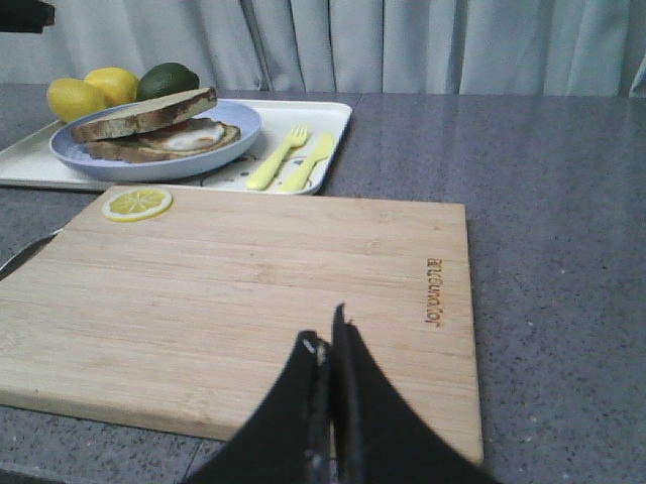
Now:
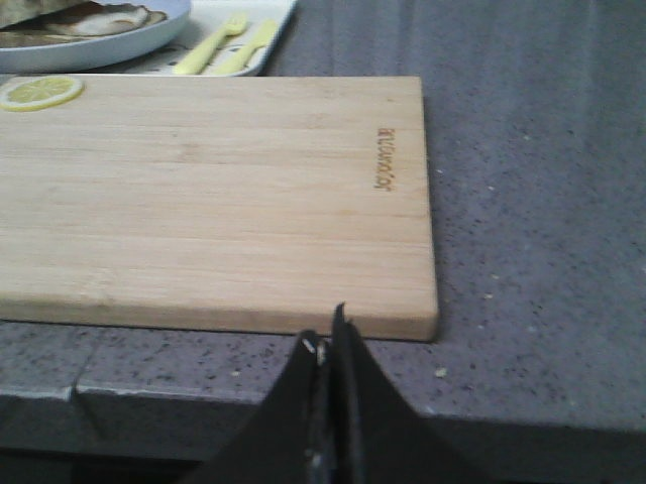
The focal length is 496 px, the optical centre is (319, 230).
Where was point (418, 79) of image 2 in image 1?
[462, 206]
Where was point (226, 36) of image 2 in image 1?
[291, 148]
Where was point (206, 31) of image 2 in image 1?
[273, 142]
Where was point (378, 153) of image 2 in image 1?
[427, 285]
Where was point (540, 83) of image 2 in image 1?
[576, 212]
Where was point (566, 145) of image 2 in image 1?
[599, 282]
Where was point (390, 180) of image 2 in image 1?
[439, 315]
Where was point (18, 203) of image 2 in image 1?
[125, 317]
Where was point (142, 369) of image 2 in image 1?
hidden
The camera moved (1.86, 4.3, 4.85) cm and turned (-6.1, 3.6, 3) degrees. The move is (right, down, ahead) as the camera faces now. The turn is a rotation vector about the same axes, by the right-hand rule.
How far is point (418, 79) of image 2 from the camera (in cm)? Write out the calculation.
Match in image 1: (462, 206)
Lens distortion: small
Without the rotation = (462, 206) rotated by (6.1, -3.6, -3) degrees = (427, 147)
Disparity in y = 147 − 79 = 68 px
Pixels from centre = 147 − 230 = -83 px
Depth = (focal length × move down − pixels from centre × move ahead) / disparity = (496 × 4.3 − (-83) × 4.85) / 68 = (2132.8 − (-402.55)) / 68 = 2535.35 / 68 = 37.3 cm
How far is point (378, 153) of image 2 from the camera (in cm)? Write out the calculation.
Match in image 1: (427, 285)
Lens distortion: small
Without the rotation = (427, 285) rotated by (6.1, -3.6, -3) degrees = (396, 227)
Disparity in y = 227 − 153 = 74 px
Pixels from centre = 227 − 230 = -3 px
Depth = (focal length × move down − pixels from centre × move ahead) / disparity = (496 × 4.3 − (-3) × 4.85) / 74 = (2132.8 − (-14.55)) / 74 = 2147.35 / 74 = 29.0 cm
